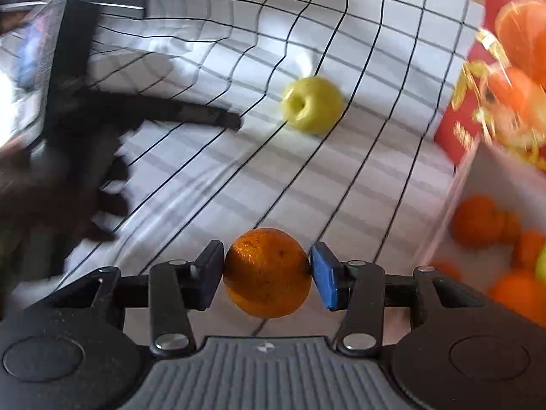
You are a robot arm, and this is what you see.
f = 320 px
The yellow-green apple has a width of six centimetres.
Checking the orange against the yellow-green apple, the one with less depth is the orange.
From the lens, the checked cloth is about thirty-four centimetres away.
